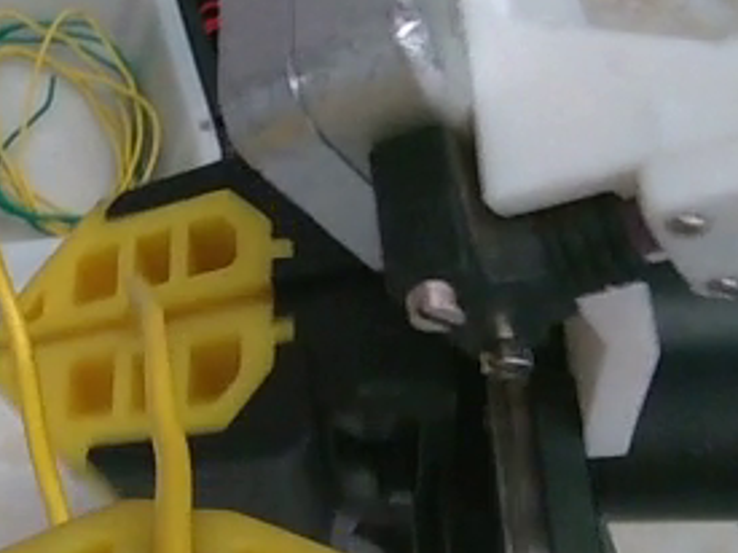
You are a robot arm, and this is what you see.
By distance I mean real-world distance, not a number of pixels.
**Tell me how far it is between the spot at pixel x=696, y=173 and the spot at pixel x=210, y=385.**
9.4 centimetres.

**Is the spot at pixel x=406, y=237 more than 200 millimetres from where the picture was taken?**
No.

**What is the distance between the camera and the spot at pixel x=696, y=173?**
9.8 centimetres.

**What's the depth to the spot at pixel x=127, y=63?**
57.0 centimetres.

